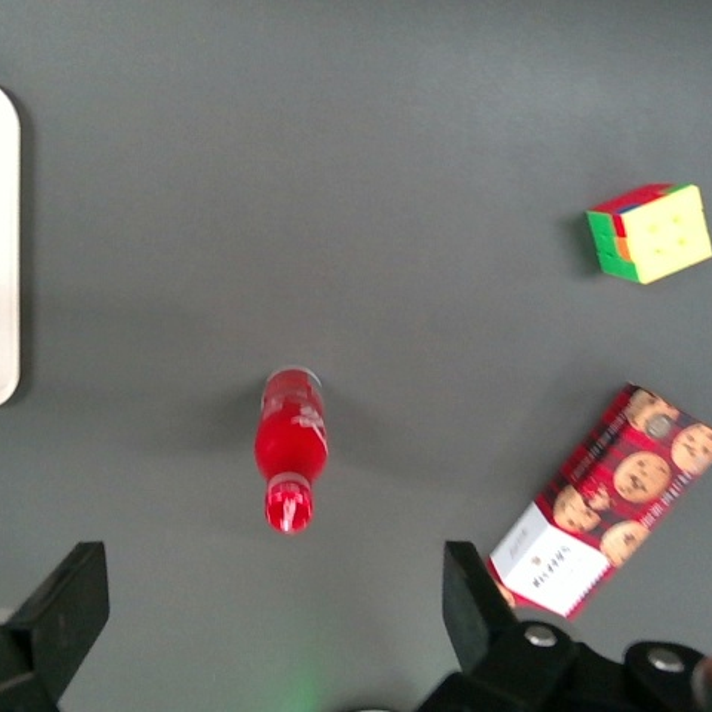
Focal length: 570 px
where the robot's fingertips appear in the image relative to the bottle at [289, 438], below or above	below
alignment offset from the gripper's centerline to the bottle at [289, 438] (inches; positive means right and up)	[-0.1, -1.2]
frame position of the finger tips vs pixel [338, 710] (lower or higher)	higher
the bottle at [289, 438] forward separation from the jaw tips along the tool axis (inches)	9.1
